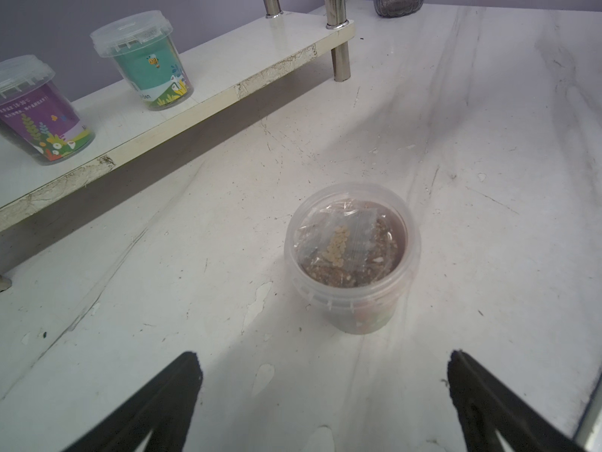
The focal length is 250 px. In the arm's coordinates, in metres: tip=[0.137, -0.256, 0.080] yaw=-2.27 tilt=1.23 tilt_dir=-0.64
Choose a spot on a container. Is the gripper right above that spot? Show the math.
Container: at (336, 242)
Where the gripper would land: (345, 402)
Gap right in the picture ≈ 0.005 m, ignoring height (the point only appears left of the landing spot because of the viewpoint)
Gap up in the picture ≈ 0.055 m
Picture right, in the arm's axes = (cos(yaw), sin(yaw)) = (cos(-2.27), sin(-2.27)) = (-0.644, -0.765)
Picture up, in the arm's axes = (-sin(yaw), cos(yaw)) = (0.765, -0.644)
Move = gap right × picture right + gap up × picture up = 0.005 × (-0.644, -0.765) + 0.055 × (0.765, -0.644) = (0.039, -0.039) m
New position = tip + move = (0.137, -0.256) + (0.039, -0.039) = (0.176, -0.295) m
Distance to move = √(0.039² + (-0.039)²) = 0.055 m
Lined up (within 0.02 m)? 0.055 ≥ 0.02, so no
